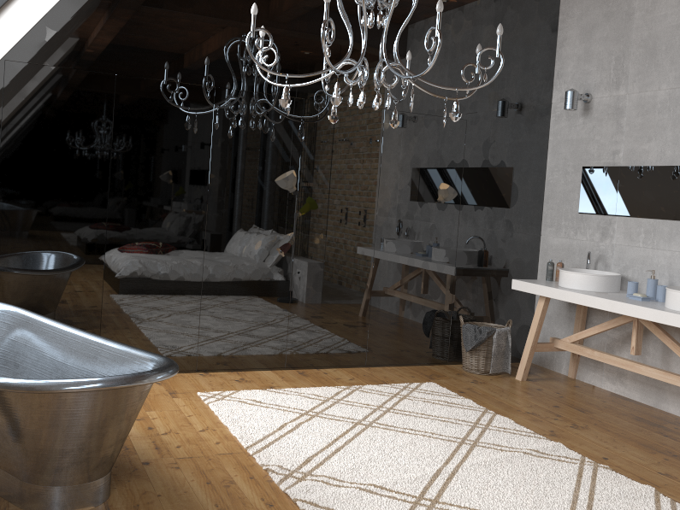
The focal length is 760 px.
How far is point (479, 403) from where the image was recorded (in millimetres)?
5084

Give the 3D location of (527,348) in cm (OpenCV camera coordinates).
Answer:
(143, 71, 580)

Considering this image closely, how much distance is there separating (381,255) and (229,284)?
1.21 meters

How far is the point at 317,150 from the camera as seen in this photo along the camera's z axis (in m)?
5.57

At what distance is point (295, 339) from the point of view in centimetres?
565

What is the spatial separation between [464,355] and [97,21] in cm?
363

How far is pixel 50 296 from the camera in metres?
4.93

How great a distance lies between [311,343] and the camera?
5.71 meters

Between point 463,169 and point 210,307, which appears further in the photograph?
point 463,169

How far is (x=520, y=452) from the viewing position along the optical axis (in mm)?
4070

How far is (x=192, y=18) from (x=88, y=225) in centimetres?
156

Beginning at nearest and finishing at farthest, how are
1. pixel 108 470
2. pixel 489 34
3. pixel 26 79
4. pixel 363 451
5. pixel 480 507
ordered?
pixel 108 470 < pixel 480 507 < pixel 363 451 < pixel 26 79 < pixel 489 34

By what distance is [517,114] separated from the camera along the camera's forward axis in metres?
6.25

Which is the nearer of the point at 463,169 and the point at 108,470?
the point at 108,470

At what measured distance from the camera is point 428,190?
5.98 metres

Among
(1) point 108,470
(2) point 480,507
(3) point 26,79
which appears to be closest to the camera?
(1) point 108,470

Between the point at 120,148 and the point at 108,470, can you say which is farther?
the point at 120,148

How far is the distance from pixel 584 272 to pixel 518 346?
1030 millimetres

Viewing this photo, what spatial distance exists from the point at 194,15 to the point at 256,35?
445 mm

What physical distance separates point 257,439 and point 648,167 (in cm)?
338

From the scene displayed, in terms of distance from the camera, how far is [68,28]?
480 cm

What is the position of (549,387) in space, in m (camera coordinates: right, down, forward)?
(1.57, 0.99, 5.69)

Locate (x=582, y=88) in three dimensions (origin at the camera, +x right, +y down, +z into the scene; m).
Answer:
(1.96, -1.35, 6.04)
